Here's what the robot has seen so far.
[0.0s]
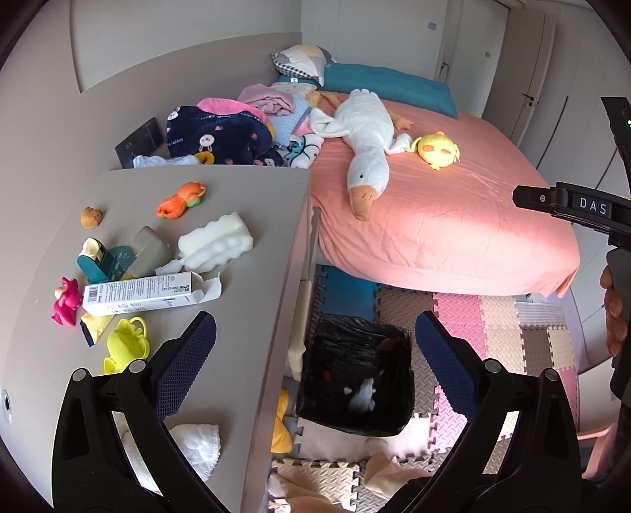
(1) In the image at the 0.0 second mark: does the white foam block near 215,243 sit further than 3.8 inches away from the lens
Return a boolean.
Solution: true
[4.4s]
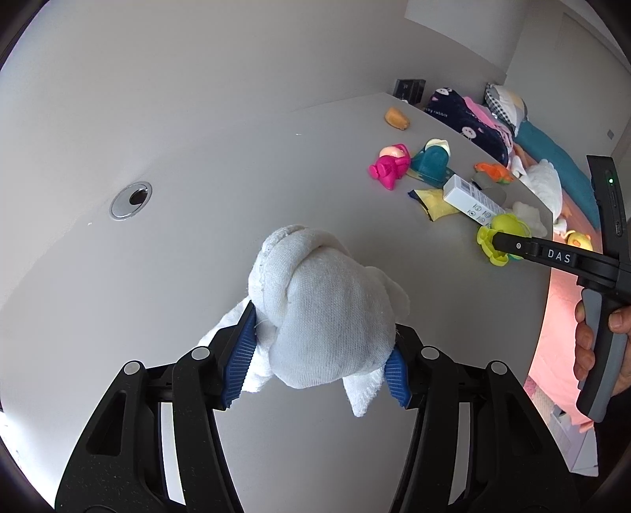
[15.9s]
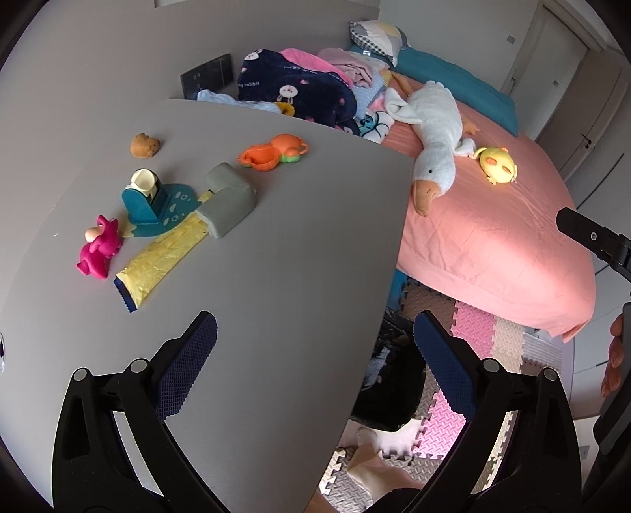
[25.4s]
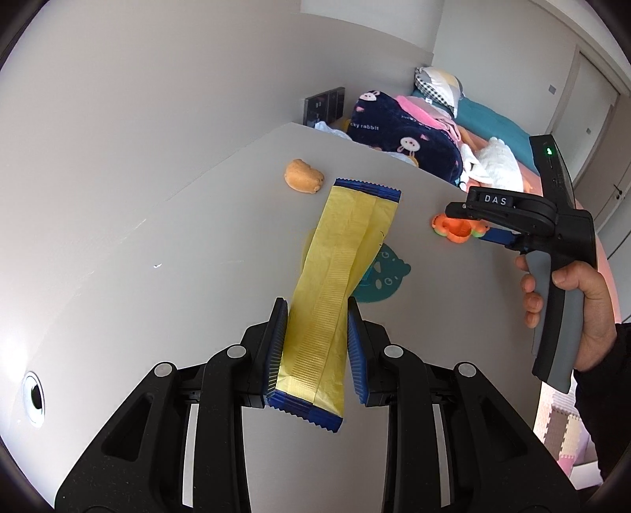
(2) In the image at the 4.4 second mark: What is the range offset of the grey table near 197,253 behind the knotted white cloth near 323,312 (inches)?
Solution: 5
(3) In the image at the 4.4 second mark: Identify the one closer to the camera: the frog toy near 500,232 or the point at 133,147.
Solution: frog toy near 500,232
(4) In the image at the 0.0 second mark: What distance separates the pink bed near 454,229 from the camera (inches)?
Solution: 31
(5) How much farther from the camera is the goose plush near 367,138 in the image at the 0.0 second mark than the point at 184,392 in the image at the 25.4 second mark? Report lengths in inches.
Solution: 31
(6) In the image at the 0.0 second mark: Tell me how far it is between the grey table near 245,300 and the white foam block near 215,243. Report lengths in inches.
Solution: 3
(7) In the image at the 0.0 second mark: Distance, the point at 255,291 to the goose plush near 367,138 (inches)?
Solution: 32
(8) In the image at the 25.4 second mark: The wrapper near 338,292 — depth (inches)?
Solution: 5
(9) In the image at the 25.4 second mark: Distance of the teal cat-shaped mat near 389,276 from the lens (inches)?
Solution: 9
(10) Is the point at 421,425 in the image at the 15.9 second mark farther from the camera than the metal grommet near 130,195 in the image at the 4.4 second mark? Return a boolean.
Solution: true
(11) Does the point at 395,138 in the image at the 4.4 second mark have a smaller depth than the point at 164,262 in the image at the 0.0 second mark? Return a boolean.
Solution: false
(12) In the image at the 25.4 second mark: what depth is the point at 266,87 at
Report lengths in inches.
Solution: 12
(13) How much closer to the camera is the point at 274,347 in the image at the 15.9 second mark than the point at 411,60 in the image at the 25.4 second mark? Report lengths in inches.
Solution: 33
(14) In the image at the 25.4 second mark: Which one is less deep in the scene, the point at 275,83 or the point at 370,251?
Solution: point at 370,251
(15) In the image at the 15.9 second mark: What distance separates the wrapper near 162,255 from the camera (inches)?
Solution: 7
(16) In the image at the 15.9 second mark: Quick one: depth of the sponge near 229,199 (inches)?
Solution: 8
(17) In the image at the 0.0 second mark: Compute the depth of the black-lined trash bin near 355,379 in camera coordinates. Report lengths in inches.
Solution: 32
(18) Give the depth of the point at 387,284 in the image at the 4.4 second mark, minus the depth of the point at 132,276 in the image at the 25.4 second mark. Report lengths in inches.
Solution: -3
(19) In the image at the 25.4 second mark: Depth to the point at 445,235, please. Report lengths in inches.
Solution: 10
